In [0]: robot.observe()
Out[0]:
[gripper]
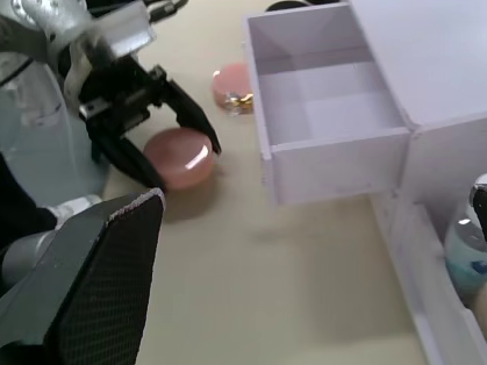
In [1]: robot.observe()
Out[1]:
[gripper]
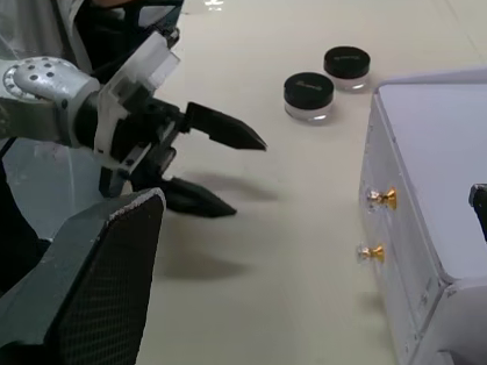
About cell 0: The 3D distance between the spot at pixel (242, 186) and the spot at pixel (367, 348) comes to 16 cm.
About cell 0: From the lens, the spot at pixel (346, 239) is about 33 cm away.
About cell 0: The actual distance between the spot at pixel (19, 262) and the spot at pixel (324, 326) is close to 33 cm.
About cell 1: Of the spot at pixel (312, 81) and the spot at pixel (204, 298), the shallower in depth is the spot at pixel (204, 298).
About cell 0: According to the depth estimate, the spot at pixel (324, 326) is 29 cm from the camera.
